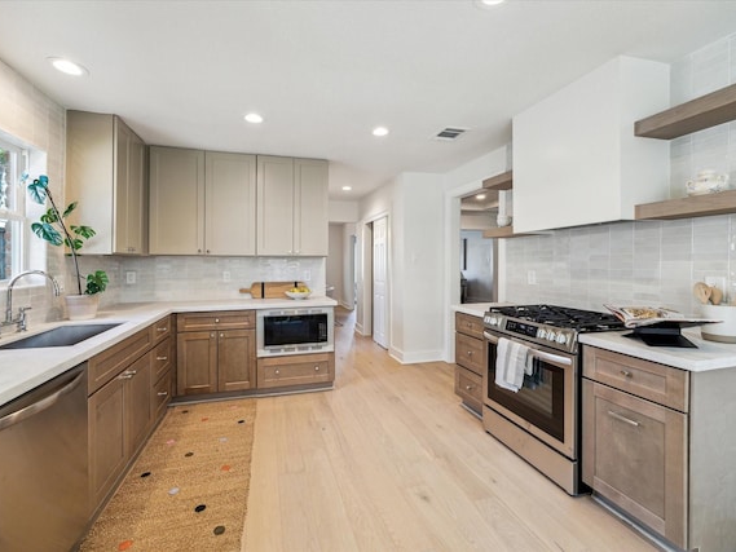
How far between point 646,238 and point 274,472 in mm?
2734

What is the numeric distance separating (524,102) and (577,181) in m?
0.75

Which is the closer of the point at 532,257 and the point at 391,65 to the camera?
the point at 391,65

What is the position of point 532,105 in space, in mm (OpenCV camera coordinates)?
(1205, -1260, 2614)

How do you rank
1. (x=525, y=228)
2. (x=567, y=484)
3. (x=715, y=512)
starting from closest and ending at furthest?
(x=715, y=512) < (x=567, y=484) < (x=525, y=228)

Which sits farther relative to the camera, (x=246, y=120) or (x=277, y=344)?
(x=277, y=344)

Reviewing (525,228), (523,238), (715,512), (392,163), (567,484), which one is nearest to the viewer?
(715,512)

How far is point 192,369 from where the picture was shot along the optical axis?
9.99ft

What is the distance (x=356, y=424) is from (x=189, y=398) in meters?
1.59

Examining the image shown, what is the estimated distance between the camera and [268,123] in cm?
286

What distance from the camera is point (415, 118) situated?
282 centimetres

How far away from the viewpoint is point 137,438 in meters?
2.19

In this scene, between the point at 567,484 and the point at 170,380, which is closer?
the point at 567,484

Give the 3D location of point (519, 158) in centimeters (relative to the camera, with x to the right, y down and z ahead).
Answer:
(118, -92, 276)

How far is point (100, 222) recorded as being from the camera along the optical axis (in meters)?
2.67

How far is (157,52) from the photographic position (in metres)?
1.88

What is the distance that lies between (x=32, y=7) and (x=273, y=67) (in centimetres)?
111

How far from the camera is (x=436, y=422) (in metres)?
2.85

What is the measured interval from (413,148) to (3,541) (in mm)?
3641

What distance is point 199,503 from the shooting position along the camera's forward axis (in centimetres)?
183

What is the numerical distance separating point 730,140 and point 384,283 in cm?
393

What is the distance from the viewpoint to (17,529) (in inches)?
43.3

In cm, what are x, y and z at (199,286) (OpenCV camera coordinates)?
(-185, 11, 372)
